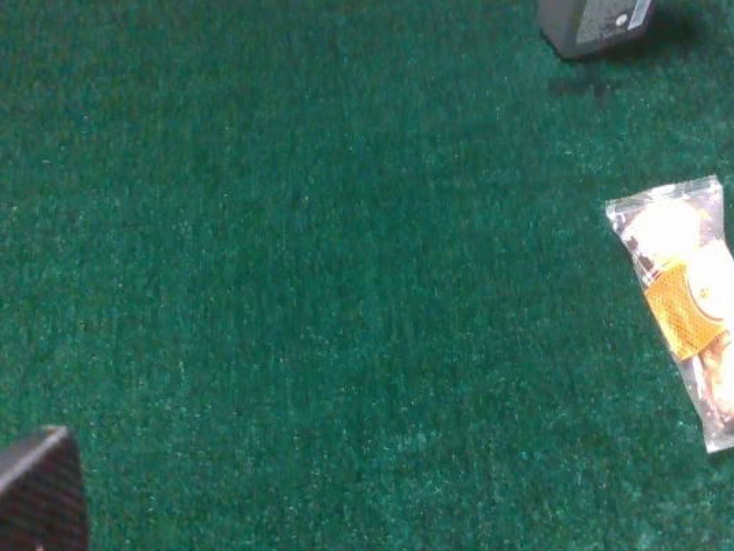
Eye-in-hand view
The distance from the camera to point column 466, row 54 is 54.6 cm.
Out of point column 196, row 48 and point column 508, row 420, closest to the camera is point column 508, row 420.
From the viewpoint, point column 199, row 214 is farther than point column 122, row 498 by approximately 9.2 cm.
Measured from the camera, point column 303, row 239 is 45.4 cm away.
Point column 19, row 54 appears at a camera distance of 53.1 cm.
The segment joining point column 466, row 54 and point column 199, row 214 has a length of 21.1 cm.
